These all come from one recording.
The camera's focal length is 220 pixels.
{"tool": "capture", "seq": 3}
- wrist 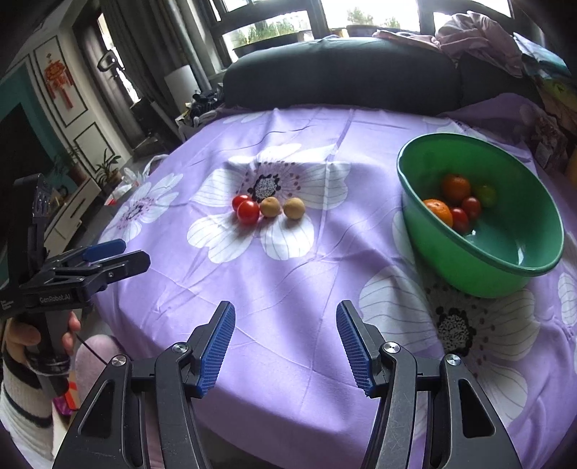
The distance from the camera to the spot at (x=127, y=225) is 362 mm.
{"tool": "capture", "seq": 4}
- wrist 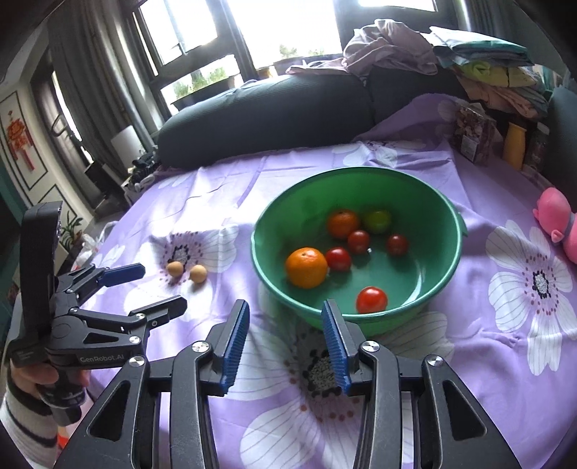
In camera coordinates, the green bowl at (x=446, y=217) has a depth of 174 mm.
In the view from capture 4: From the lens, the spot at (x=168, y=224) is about 425 mm away.
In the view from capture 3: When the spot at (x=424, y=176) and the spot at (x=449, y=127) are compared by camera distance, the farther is the spot at (x=449, y=127).
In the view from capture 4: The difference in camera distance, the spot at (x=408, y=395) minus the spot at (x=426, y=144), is -271 mm.
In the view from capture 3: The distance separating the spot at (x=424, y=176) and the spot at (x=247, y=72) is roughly 656 mm.
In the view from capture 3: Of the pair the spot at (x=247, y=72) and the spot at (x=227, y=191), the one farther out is the spot at (x=247, y=72).
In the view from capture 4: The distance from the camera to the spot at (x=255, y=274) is 246 mm.
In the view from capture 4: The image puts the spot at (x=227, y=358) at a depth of 73 mm.
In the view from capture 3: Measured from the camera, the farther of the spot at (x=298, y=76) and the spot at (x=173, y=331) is the spot at (x=298, y=76).
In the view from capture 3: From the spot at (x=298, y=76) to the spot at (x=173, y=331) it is 667 mm.
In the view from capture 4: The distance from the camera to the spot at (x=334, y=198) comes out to 286 mm.
